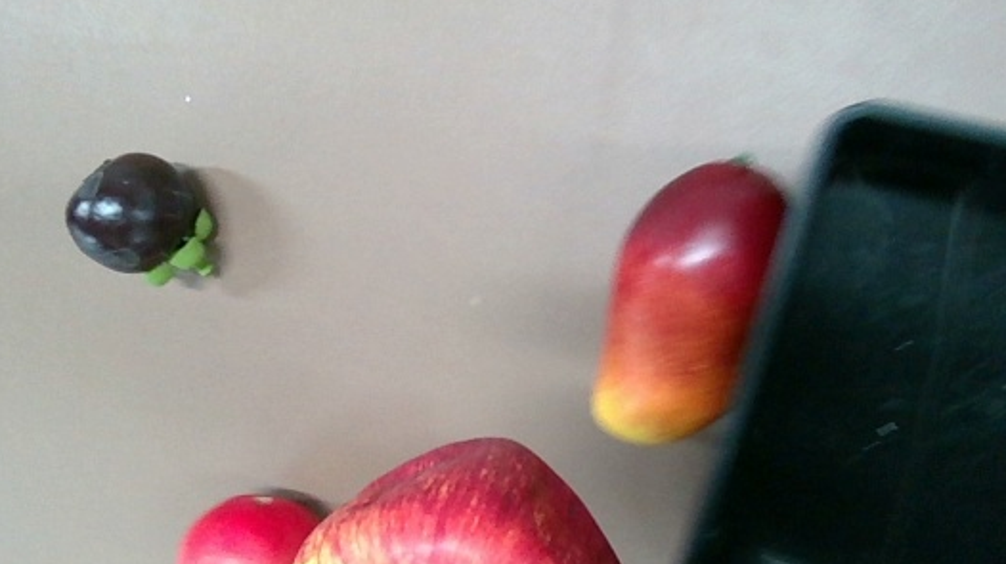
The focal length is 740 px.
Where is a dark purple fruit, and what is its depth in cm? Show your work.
Location: (132, 211)
Endpoints: (90, 255), (175, 170)
Size in pixels = √((175 - 90)² + (255 - 170)²) = 120 px
Actual size ≈ 6.1 cm
Depth = focal length · actual size / size in pixels = 740 · 6.1 / 120 = 37.6 cm
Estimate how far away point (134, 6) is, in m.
0.396
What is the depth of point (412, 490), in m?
0.143
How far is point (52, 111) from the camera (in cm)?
43.1
